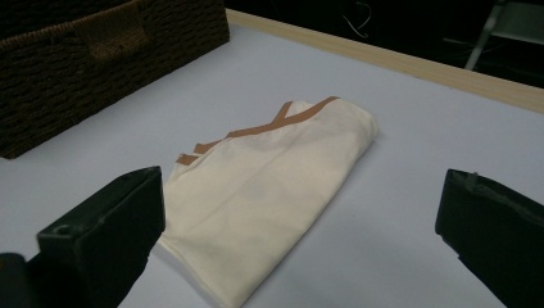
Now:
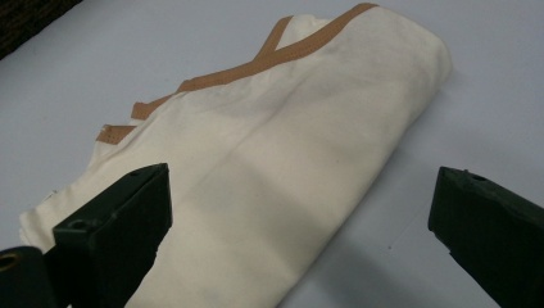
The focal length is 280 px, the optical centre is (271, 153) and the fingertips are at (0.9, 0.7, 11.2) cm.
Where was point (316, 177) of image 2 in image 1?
[312, 180]
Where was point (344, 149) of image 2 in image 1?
[326, 166]
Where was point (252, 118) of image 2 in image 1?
[273, 152]
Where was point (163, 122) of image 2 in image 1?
[218, 153]
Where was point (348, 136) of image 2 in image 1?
[328, 159]
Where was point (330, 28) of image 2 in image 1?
[315, 108]
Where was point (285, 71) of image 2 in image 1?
[291, 128]
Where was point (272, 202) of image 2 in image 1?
[288, 193]
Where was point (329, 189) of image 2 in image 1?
[319, 185]
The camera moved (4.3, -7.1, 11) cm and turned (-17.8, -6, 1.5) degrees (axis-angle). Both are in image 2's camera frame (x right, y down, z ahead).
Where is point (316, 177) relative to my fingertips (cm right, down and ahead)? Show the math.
Match in image 1: (312, 180)
Lens distortion: small
With the camera's turn undone = (312, 180) rotated by (17.8, 6, -1.5) degrees = (343, 90)
Disparity in y = 90 − 177 = -87 px
Pixels from centre = 90 − 153 = -63 px
Depth = (focal length × move down − pixels from centre × move ahead) / disparity = (280 × (-7.1) − (-63) × 11) / (-87) = (-1988 − (-693)) / (-87) = -1295 / (-87) = 14.9 cm
Right of the camera = (x − centre x) × depth / focal length = (316 − 271) × 14.9 / 280 = 2.4 cm
Down from the camera = (y − centre y) × depth / focal length = (177 − 153) × 14.9 / 280 = 1.3 cm
Offset = (right, down, depth) − fingertips = (2.4, 1.3, 14.9) − (0.9, 0.7, 11.2) = (1.5, 0.6, 3.7) cm
Would the fingertips close on that exact spot? no
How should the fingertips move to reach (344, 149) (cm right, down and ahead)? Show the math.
Match in image 1: (326, 166)
Lens distortion: small
With the camera's turn undone = (326, 166) rotated by (17.8, 6, -1.5) degrees = (359, 74)
Disparity in y = 74 − 149 = -75 px
Pixels from centre = 74 − 153 = -79 px
Depth = (focal length × move down − pixels from centre × move ahead) / disparity = (280 × (-7.1) − (-79) × 11) / (-75) = (-1988 − (-869)) / (-75) = -1119 / (-75) = 14.9 cm
Right of the camera = (x − centre x) × depth / focal length = (344 − 271) × 14.9 / 280 = 3.9 cm
Down from the camera = (y − centre y) × depth / focal length = (149 − 153) × 14.9 / 280 = -0.2 cm
Offset = (right, down, depth) − fingertips = (3.9, -0.2, 14.9) − (0.9, 0.7, 11.2) = (3.0, -0.9, 3.7) cm
Would the fingertips close on that exact spot? no
